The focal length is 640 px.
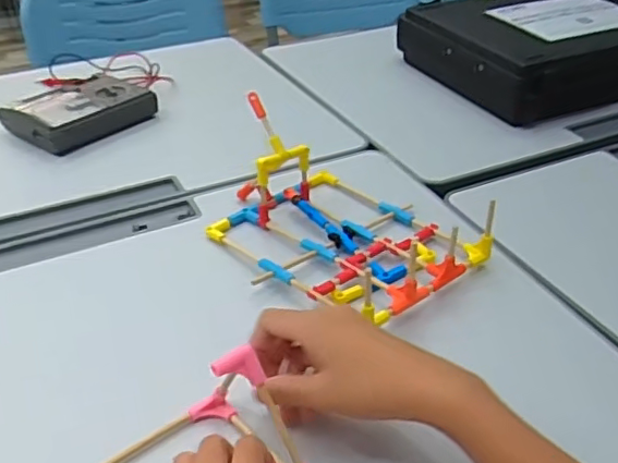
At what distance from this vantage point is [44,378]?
50.0 centimetres

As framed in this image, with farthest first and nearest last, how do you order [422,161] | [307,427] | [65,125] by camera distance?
[422,161]
[65,125]
[307,427]

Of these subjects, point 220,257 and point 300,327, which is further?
point 220,257

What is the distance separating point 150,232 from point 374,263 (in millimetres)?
224

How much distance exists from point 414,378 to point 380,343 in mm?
30

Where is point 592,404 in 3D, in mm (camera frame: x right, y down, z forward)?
(200, 122, 437)

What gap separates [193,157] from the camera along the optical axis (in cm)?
79.9

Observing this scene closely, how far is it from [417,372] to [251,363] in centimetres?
9.6

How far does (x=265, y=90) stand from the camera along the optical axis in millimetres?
917

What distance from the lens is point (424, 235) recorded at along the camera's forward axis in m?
0.602

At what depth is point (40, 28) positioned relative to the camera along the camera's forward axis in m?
1.368

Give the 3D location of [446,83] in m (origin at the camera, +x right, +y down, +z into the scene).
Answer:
(0.196, -0.208, 0.926)

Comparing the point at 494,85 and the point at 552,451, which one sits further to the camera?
the point at 494,85

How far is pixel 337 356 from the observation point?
1.239 feet

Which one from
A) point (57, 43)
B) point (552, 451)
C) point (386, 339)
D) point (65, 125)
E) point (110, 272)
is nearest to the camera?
point (552, 451)

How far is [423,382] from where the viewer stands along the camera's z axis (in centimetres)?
35.8

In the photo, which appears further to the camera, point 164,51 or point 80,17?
point 80,17

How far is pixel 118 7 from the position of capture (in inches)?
56.06

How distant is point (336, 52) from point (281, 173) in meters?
0.457

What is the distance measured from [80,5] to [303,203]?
0.996m

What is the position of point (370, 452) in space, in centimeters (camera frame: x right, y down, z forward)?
(4.0, 14.5, 41.0)

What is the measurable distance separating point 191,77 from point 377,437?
26.94 inches

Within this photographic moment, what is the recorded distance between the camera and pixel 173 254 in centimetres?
60.7
